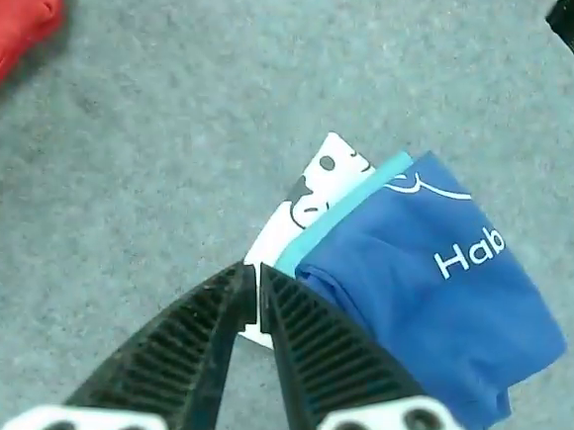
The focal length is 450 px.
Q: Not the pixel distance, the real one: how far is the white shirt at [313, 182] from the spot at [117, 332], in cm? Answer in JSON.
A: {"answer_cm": 15.4}
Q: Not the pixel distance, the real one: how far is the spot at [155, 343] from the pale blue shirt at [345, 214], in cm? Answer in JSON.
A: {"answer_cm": 19.5}
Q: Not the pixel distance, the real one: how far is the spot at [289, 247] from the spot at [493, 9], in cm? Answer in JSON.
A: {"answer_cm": 25.2}
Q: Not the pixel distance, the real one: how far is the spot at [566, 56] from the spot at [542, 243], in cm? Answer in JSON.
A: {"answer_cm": 15.6}
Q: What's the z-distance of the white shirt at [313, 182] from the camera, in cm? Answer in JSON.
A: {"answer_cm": 29.7}
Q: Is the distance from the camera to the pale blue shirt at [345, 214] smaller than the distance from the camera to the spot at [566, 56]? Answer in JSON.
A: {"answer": true}
